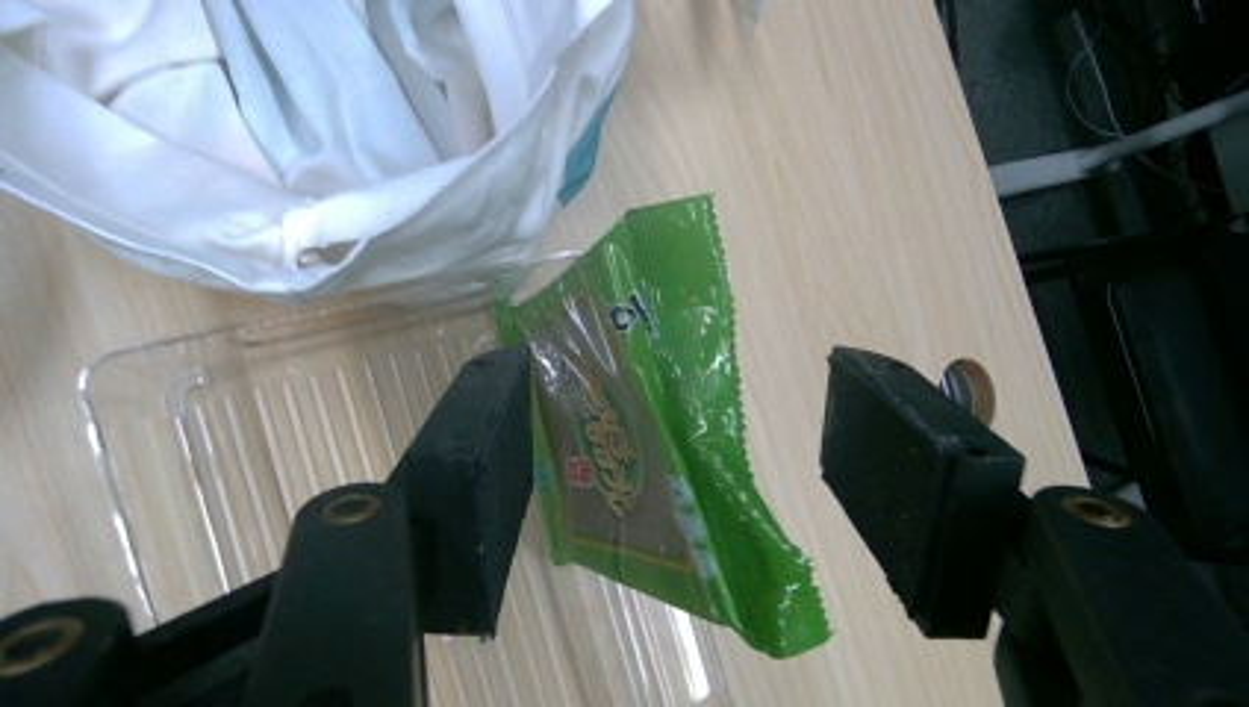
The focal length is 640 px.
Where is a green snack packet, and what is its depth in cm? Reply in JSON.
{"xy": [661, 519], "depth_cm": 18.5}
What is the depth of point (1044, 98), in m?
1.463
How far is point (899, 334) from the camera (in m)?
0.375
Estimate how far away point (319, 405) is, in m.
0.256
